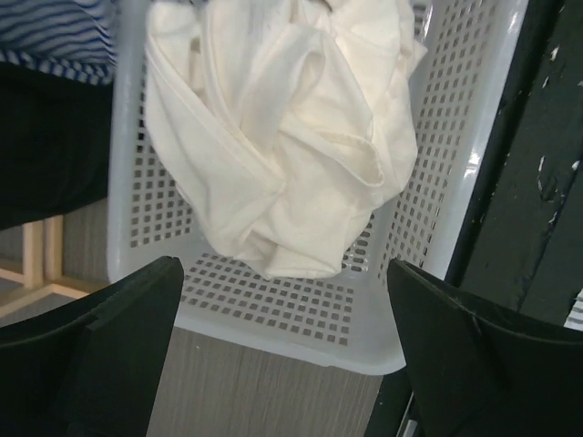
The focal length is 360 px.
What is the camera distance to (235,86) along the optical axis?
228 millimetres

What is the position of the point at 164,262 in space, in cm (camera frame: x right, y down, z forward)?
(-4.8, 1.6, 13.3)

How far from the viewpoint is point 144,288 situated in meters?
0.110

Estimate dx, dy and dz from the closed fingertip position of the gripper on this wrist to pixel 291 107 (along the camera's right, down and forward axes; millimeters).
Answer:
(3, -95, 93)

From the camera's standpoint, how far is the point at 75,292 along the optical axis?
1.387 feet

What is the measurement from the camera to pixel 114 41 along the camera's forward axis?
0.824ft

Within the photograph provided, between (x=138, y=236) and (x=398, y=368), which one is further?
(x=138, y=236)

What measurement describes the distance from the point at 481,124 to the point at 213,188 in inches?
7.14

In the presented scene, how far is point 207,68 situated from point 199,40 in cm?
1.9

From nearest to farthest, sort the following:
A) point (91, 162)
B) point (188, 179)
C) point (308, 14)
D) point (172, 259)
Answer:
point (172, 259) → point (308, 14) → point (188, 179) → point (91, 162)

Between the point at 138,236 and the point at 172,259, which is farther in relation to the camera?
the point at 138,236

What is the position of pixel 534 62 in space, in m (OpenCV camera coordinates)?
(0.214, -0.140, 0.312)

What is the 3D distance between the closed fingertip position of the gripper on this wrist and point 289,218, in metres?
0.136

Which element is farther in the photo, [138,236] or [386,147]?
[138,236]

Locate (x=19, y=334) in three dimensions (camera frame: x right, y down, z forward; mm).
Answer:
(-53, 22, 69)

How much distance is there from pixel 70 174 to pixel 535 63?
43.7cm

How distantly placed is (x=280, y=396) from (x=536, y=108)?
403mm

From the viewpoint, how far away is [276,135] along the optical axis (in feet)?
0.809

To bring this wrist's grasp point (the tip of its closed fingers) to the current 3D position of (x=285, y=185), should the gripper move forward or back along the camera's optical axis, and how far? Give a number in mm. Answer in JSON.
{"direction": "forward", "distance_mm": 113}

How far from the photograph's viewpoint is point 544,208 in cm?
32.6

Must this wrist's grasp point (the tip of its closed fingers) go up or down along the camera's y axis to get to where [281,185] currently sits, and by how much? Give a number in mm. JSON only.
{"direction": "up", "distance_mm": 44}

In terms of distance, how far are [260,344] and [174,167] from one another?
155mm

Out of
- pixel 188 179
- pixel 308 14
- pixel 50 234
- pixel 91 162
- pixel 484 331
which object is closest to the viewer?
pixel 484 331

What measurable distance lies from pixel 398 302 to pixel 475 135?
5.98 inches

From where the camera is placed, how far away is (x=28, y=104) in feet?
0.828

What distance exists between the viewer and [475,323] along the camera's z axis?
0.081 m

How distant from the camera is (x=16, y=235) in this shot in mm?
449
